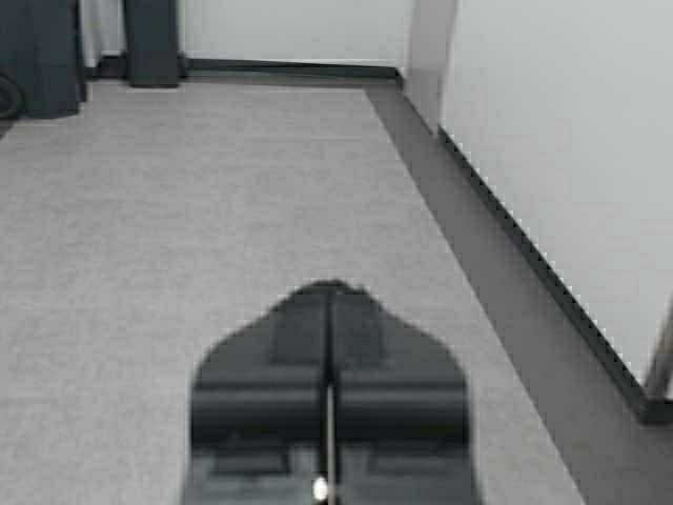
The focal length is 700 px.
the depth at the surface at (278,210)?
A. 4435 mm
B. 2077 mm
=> B
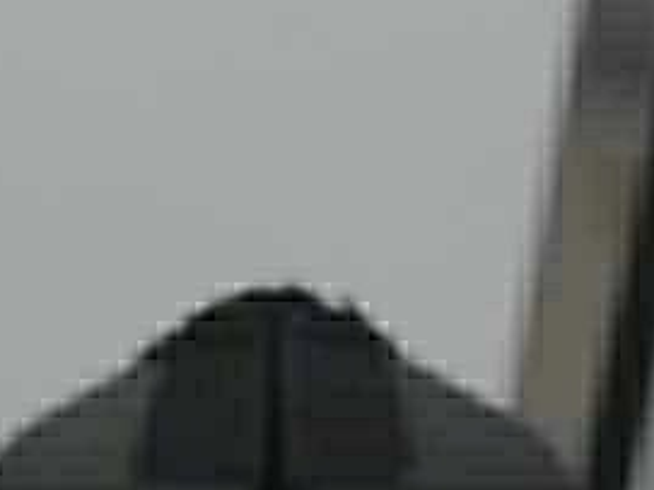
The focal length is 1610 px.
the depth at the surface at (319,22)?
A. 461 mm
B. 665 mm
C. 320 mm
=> A
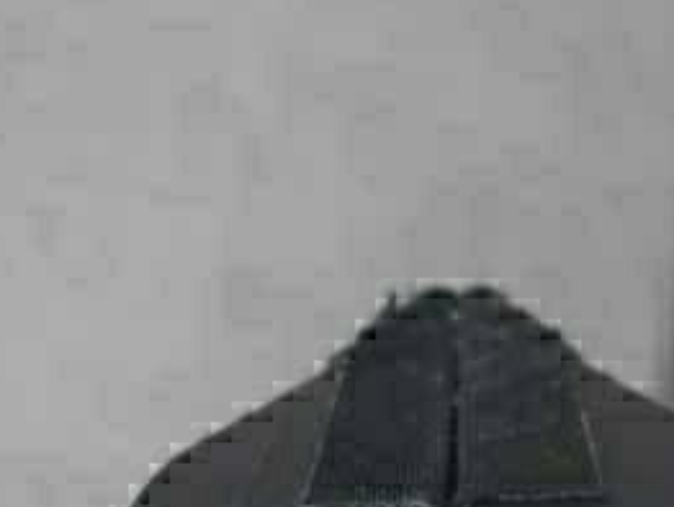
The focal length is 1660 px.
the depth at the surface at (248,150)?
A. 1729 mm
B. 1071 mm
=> B
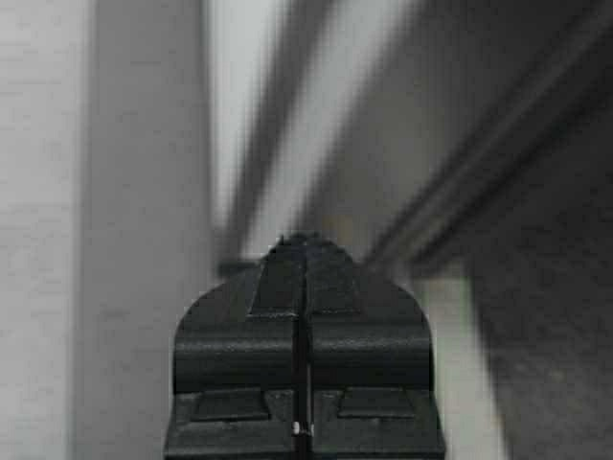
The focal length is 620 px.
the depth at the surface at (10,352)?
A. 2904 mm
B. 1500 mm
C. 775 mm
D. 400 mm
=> C
